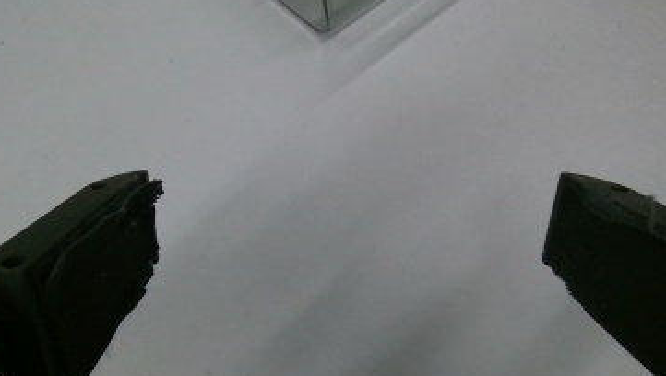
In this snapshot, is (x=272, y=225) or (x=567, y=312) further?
(x=272, y=225)

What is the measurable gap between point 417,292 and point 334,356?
0.034 metres

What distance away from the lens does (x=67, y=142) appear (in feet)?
0.586

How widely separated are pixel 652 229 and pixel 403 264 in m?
0.078

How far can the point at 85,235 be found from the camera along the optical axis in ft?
0.215

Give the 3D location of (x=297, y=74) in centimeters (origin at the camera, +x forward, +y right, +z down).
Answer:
(17.8, -1.6, -5.1)

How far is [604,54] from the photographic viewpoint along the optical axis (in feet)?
0.536

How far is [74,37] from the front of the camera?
0.682 feet

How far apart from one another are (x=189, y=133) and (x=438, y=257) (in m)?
0.114

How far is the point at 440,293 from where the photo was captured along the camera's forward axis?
0.133 m

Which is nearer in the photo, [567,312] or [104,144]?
[567,312]

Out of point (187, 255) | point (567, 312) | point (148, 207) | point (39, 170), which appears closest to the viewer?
point (148, 207)

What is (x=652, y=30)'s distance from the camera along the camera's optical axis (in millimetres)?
165

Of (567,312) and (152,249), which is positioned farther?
(567,312)

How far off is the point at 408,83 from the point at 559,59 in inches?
2.44

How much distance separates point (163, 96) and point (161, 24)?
0.048 meters

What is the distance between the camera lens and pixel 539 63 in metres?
0.165

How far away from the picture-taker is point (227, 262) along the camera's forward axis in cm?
14.6

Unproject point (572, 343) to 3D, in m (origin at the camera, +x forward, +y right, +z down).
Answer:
(0.123, 0.072, 0.047)

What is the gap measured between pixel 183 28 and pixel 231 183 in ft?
0.316

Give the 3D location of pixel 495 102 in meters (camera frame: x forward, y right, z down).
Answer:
(0.160, 0.064, -0.034)

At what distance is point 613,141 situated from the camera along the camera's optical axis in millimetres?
148

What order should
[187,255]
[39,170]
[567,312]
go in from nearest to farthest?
1. [567,312]
2. [187,255]
3. [39,170]
